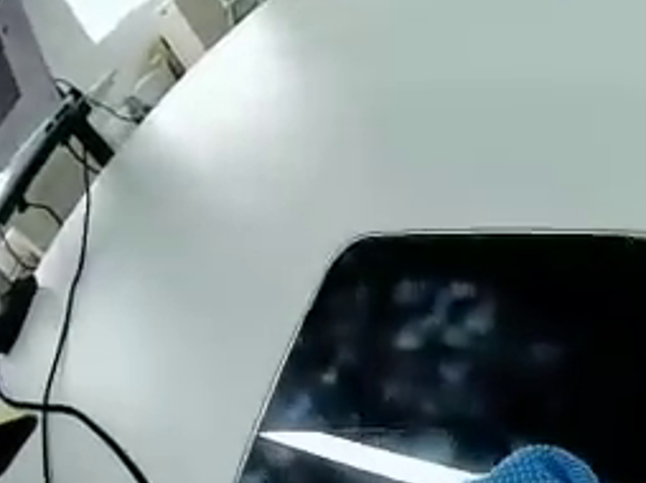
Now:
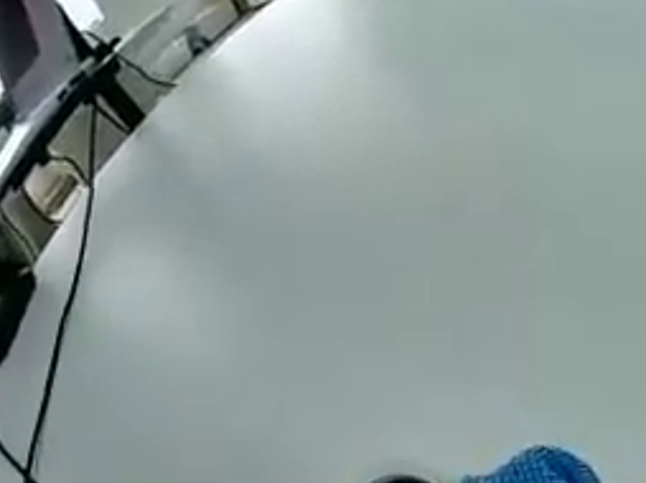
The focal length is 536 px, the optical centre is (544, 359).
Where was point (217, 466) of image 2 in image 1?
[213, 317]
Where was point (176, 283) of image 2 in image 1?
[171, 231]
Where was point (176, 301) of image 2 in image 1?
[173, 240]
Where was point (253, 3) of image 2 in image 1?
[187, 63]
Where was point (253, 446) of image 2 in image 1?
[242, 293]
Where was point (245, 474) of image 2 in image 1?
[236, 311]
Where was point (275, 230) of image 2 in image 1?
[250, 172]
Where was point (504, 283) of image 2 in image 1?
[417, 149]
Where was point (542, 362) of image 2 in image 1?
[443, 179]
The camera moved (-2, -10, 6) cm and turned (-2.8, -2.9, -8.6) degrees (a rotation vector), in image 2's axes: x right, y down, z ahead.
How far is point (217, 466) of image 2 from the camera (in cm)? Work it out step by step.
Match in image 1: (213, 317)
Lens distortion: too large to triangulate
Depth by eye ≈ 18.2 cm
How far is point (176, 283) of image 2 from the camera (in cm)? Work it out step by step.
Match in image 1: (171, 231)
Lens distortion: too large to triangulate
Depth by eye ≈ 25.1 cm
